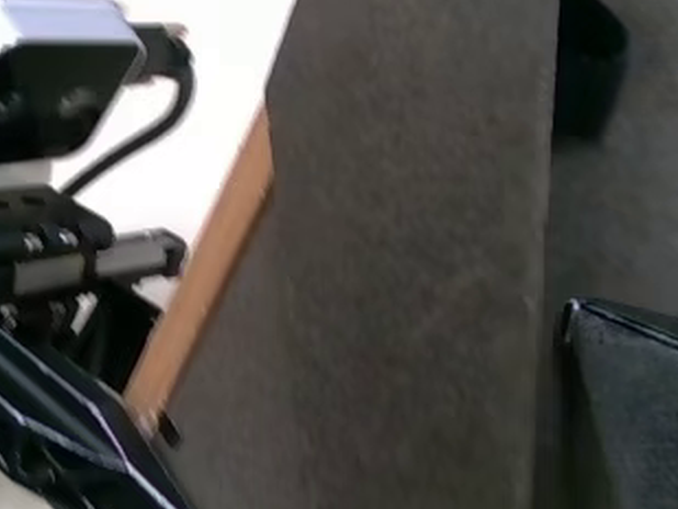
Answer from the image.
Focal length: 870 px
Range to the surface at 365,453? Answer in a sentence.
From where the picture was taken, the surface at 365,453 is about 122 mm away.
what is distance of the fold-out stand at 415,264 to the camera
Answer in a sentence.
In camera coordinates, the fold-out stand at 415,264 has a depth of 112 mm.
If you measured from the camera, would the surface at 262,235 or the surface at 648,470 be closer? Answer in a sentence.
Of the surface at 648,470 and the surface at 262,235, the one nearer the lens is the surface at 648,470.
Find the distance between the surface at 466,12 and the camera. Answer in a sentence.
The camera is separated from the surface at 466,12 by 108 mm.
